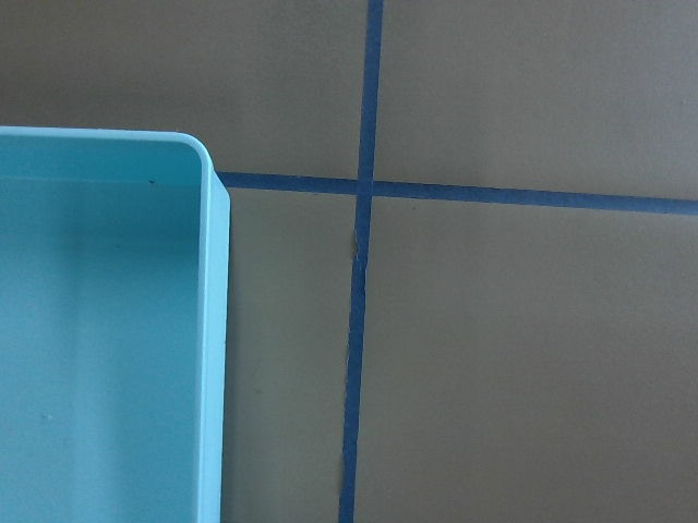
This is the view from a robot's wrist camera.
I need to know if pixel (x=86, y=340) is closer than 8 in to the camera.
No

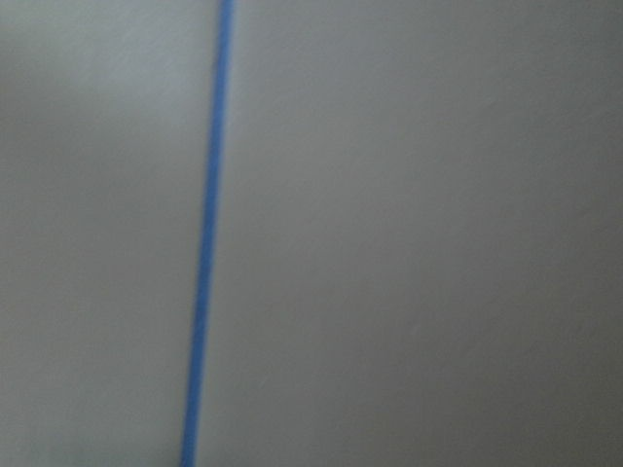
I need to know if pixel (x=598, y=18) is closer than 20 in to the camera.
Yes

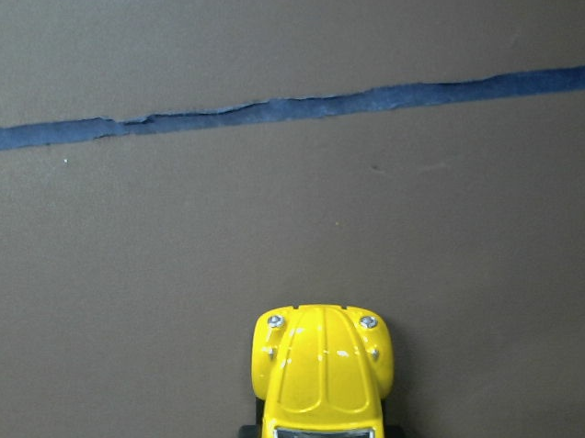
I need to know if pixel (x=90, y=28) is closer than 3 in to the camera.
No

